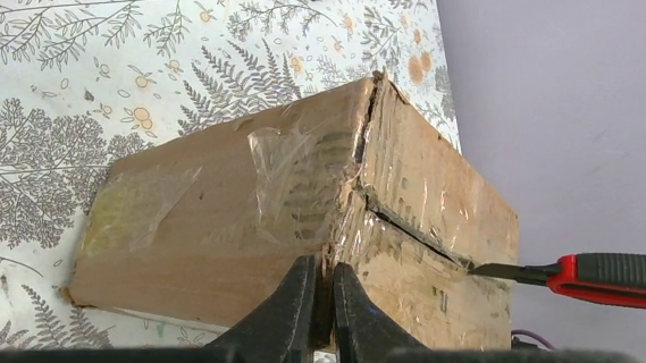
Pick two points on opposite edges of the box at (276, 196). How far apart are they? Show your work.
Real size ≈ 25.9 cm
Opposite edges: (108, 179), (517, 222)
Size in the image = √((517 - 108)² + (222 - 179)²) = 411 px
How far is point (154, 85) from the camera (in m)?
0.332
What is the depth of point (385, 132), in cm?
16.9
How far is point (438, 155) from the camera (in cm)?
20.4
